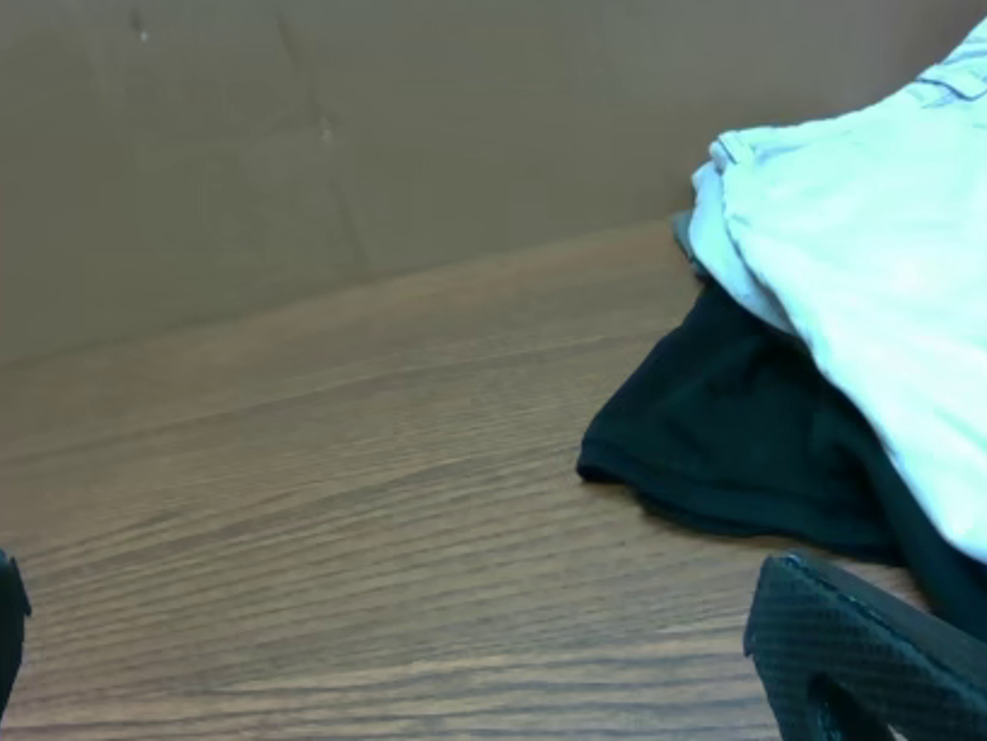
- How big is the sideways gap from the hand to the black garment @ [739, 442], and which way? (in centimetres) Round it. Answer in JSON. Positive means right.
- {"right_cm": 15}
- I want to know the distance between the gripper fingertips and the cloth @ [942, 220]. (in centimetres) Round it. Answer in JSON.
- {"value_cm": 37}
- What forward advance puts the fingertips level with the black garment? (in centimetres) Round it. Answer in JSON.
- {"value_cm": 21}
